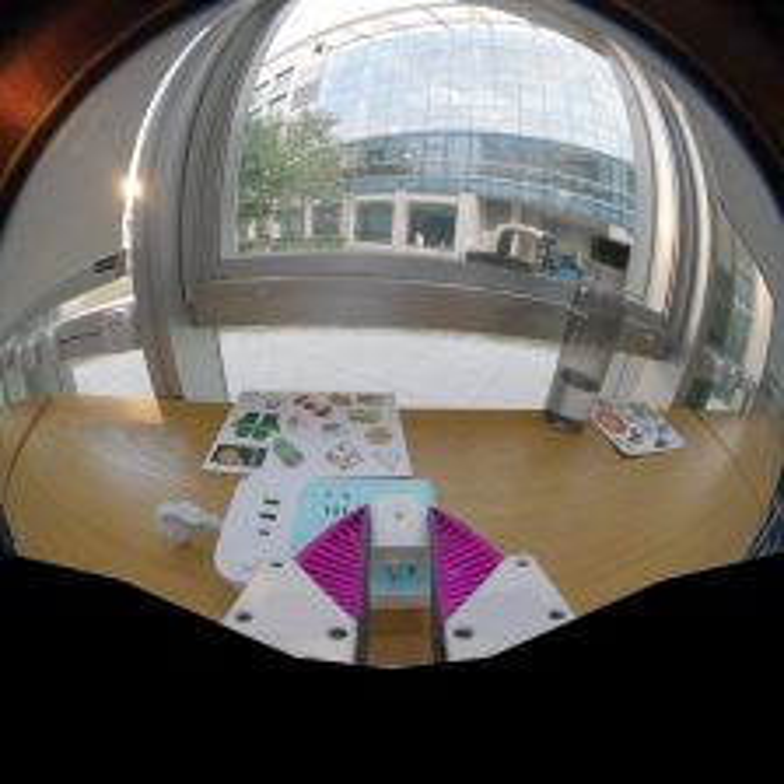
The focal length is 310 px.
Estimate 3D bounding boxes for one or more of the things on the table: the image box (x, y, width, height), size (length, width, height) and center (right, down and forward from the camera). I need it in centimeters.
- white power plug: [154, 500, 66, 46]; [5.6, 2.0, 4.2]; [-15.5, 10.3, 17.9] cm

